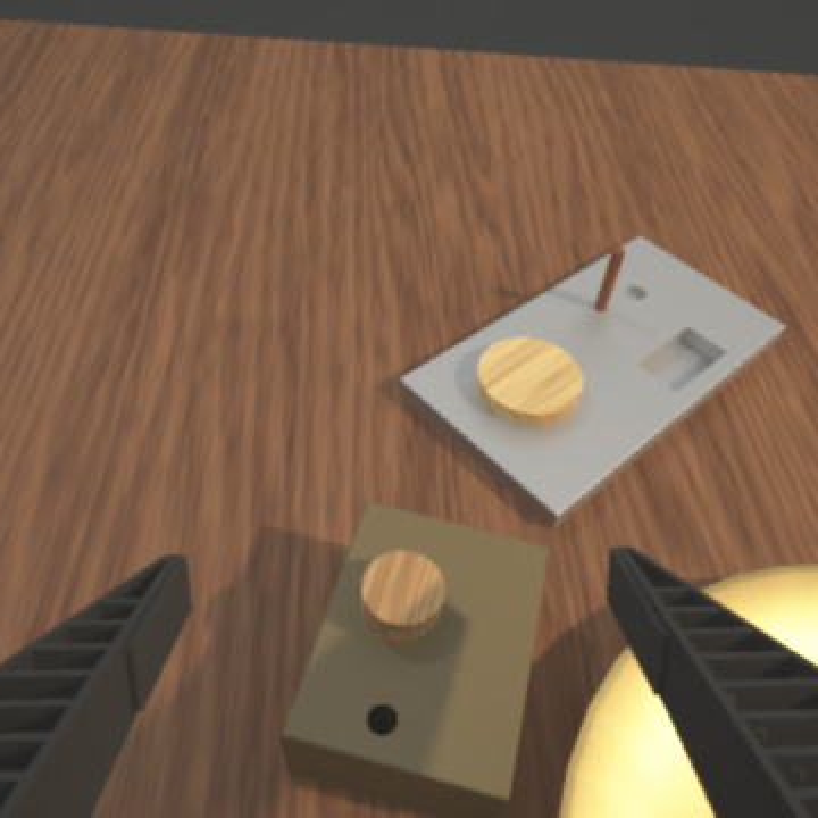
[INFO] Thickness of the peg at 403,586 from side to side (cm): 2
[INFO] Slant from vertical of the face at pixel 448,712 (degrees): 90
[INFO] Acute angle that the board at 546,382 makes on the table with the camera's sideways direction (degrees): 42
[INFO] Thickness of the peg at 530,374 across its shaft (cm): 4
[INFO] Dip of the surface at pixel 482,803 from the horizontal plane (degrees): 89
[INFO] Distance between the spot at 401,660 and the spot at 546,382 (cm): 12
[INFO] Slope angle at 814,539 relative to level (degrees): 0
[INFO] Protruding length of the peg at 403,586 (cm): 1
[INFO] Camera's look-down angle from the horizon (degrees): 49
